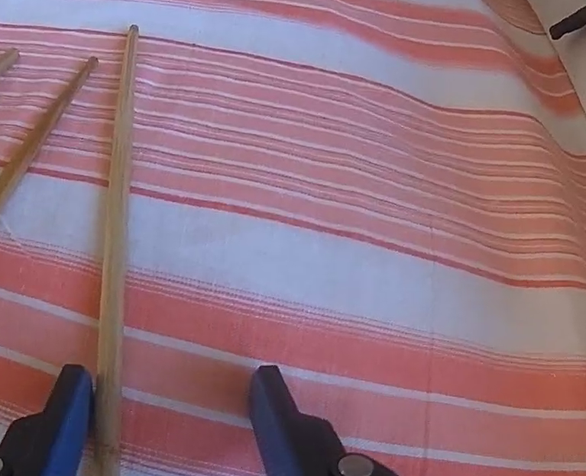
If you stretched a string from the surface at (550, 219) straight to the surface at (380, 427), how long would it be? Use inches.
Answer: I get 4.3 inches.
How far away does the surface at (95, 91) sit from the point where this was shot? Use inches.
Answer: Roughly 6.5 inches.
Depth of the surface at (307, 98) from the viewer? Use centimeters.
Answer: Close to 18.3 centimeters.
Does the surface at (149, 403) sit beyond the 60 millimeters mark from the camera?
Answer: yes
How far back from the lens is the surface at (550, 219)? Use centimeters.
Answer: It's about 17.0 centimeters away.
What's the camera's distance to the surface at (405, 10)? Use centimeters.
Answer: It's about 23.3 centimeters away.
